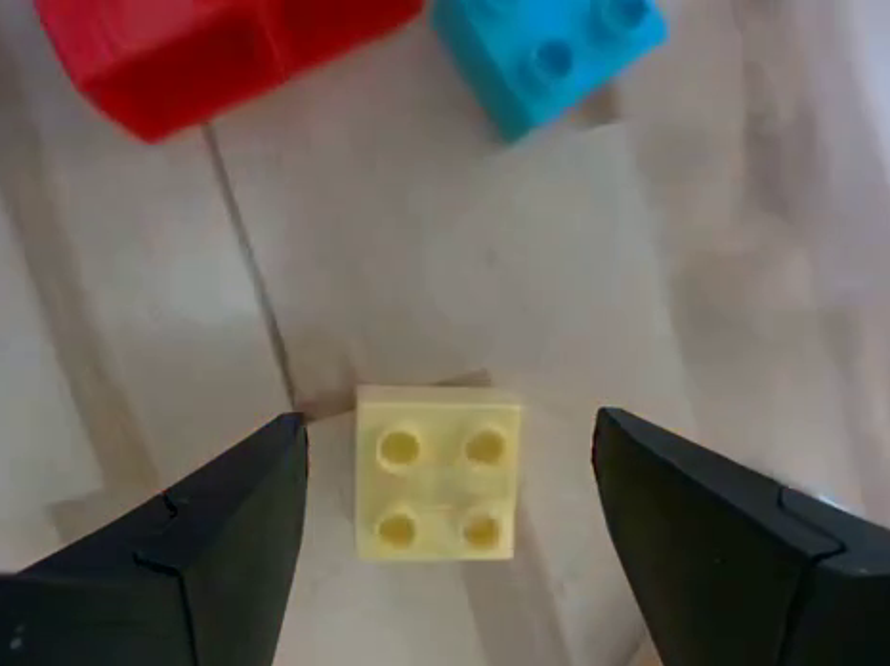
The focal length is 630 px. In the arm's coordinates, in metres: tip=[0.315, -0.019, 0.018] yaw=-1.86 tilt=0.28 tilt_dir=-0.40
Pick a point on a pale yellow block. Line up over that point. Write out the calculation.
Pale yellow block: at (440, 470)
Spot straight below the gripper: (454, 430)
Gap right in the picture ~ -0.003 m
Gap up in the picture ~ -0.008 m
Picture right, in the arm's axes = (cos(yaw), sin(yaw)) = (cos(-1.86), sin(-1.86)) = (-0.285, -0.958)
Picture up, in the arm's axes = (-sin(yaw), cos(yaw)) = (0.958, -0.285)
Move = gap right * picture right + gap up * picture up = -0.003 * (-0.285, -0.958) + (-0.008) * (0.958, -0.285) = (-0.007, 0.005) m
New position = tip + move = (0.315, -0.019) + (-0.007, 0.005) = (0.308, -0.014) m
Length of the move = sqrt((-0.007)**2 + 0.005**2) = 0.009 m
Lined up before the move (within 0.02 m)? 0.009 < 0.02, so yes
